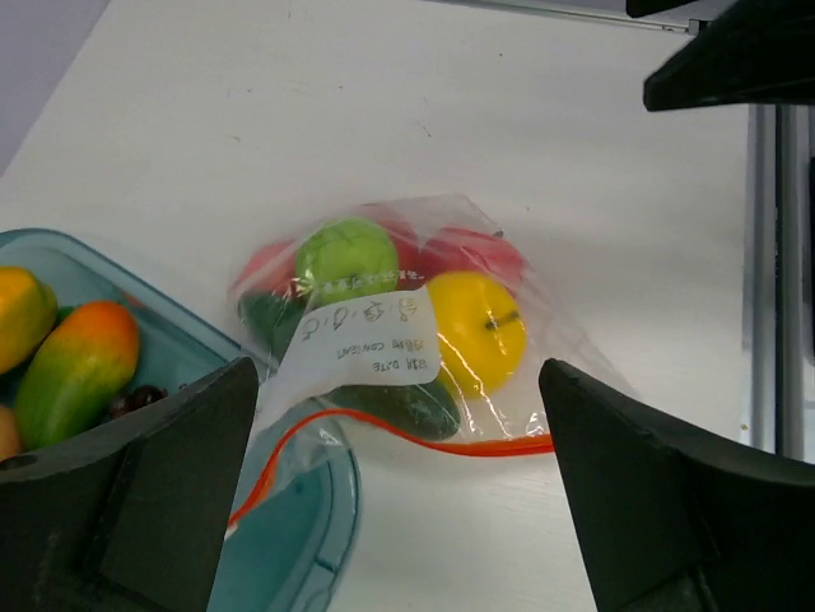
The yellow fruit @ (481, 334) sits 155 mm from the gripper's fingertips.
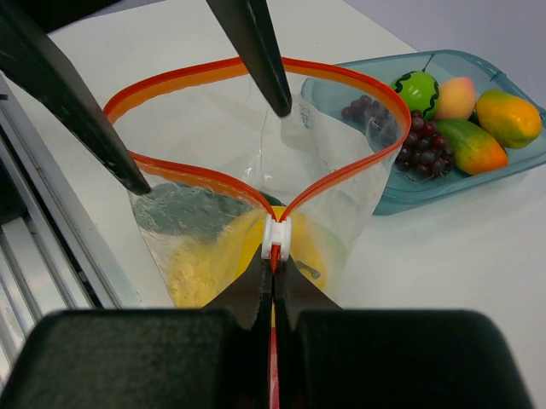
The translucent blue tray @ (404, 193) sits 276 mm from the gripper's fingertips.
